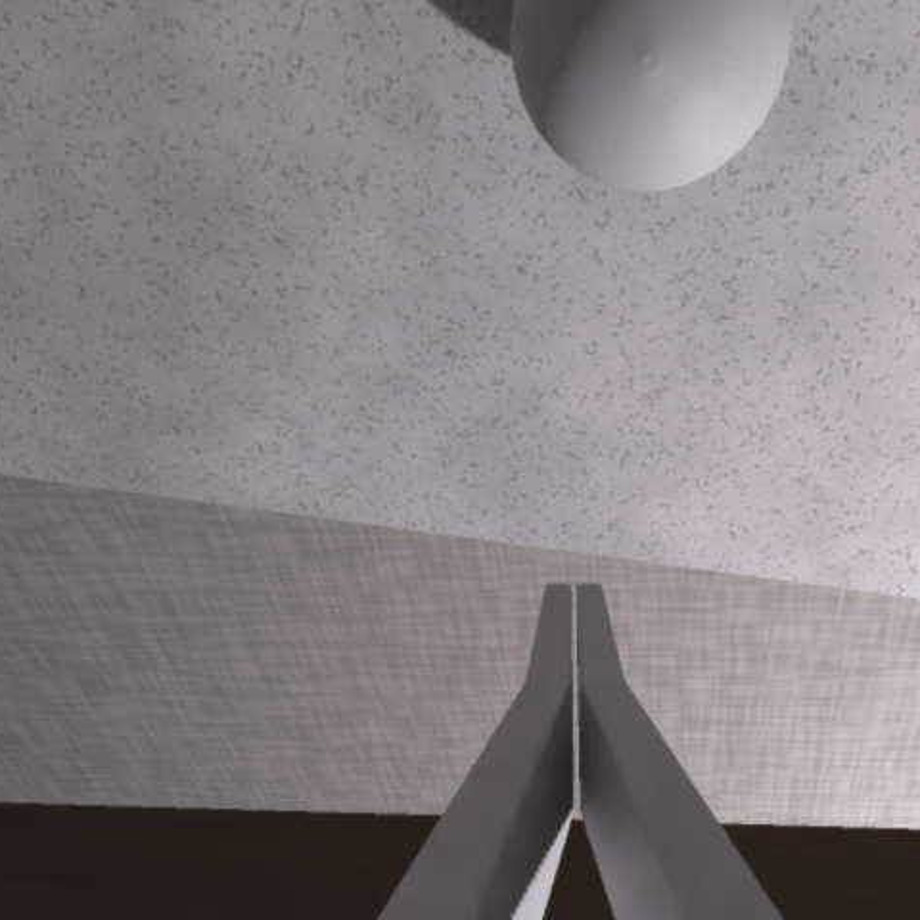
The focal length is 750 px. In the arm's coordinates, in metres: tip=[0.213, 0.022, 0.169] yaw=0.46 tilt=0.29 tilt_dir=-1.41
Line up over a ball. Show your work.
Ball: pixel (648, 83)
Where the gripper would land: (608, 301)
Offset right in the picture: about 0.009 m
Offset up in the picture: about 0.075 m
Picture right, in the arm's axes = (cos(yaw), sin(yaw)) = (cos(0.46), sin(0.46)) = (0.896, 0.444)
Picture up, in the arm's axes = (-sin(yaw), cos(yaw)) = (-0.444, 0.896)
Move = offset right * picture right + offset up * picture up = 0.009 * (0.896, 0.444) + 0.075 * (-0.444, 0.896) = (-0.025, 0.071) m
New position = tip + move = (0.213, 0.022) + (-0.025, 0.071) = (0.188, 0.093) m
Distance to move = sqrt((-0.025)^2 + 0.071^2) = 0.075 m
Lined up already (within 0.02 m)? 0.075 >= 0.02, so no
